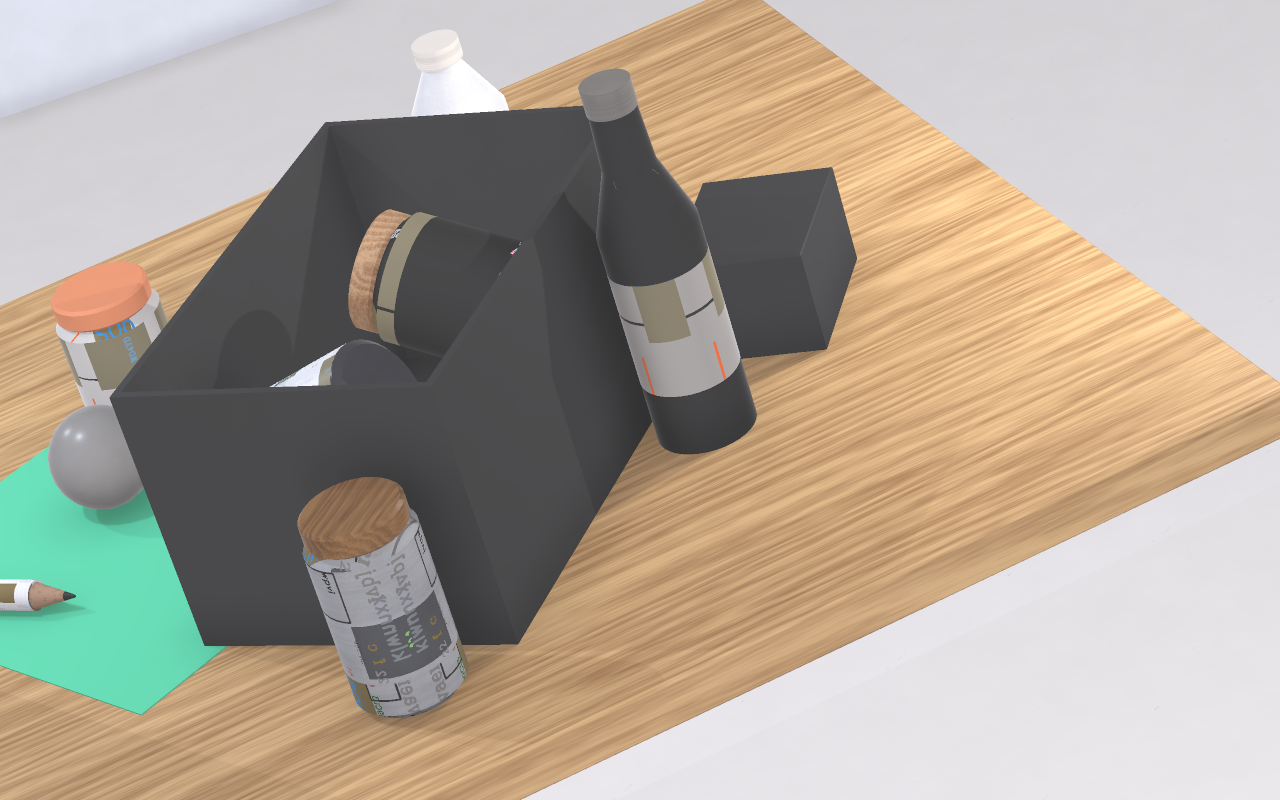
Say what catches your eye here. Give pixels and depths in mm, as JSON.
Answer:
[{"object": "box", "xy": [779, 257], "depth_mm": 2464}, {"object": "jar", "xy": [423, 278], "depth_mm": 2390}]

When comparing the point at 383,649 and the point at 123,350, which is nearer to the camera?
the point at 383,649

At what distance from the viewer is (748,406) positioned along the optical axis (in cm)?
243.5

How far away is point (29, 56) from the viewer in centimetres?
515.5

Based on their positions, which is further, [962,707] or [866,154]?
[962,707]

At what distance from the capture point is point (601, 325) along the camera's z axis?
2414mm

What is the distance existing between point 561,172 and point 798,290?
157 mm

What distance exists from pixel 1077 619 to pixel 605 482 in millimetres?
1320

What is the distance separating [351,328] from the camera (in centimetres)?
254.7

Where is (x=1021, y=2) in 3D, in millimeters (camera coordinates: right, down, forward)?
(428, -446, 4715)

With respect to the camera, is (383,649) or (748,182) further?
(748,182)

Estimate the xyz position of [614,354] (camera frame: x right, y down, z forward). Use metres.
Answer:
(-0.015, -0.026, 2.428)

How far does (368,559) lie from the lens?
2.220 metres

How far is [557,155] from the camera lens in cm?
248.3

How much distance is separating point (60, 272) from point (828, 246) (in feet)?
7.822

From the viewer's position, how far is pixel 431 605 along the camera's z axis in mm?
2250

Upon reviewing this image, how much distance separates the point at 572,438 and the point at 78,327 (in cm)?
37.1

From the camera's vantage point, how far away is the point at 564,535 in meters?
2.362
